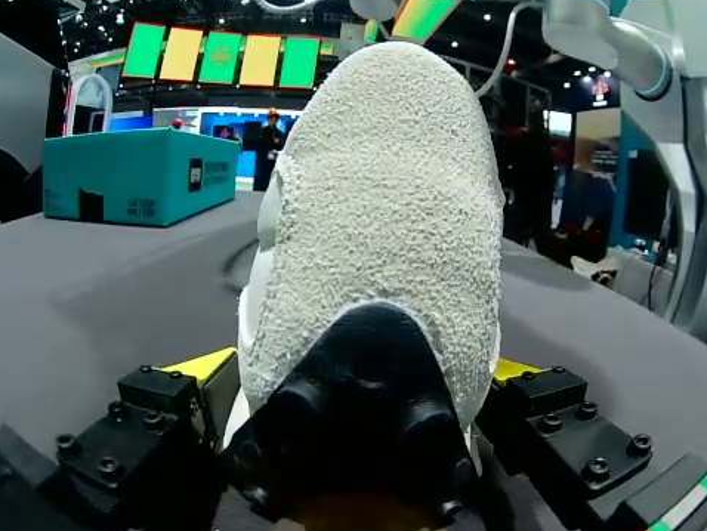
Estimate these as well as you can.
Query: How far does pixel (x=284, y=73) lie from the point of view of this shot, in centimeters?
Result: 471.1 cm.
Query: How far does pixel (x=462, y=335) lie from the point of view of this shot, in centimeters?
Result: 6.8 cm.
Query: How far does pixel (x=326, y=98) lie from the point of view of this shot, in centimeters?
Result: 7.7 cm.
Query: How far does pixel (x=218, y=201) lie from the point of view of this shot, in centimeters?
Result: 59.5 cm.
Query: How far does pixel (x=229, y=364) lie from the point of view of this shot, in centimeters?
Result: 9.6 cm.
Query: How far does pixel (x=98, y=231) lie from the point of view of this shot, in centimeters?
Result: 32.8 cm.
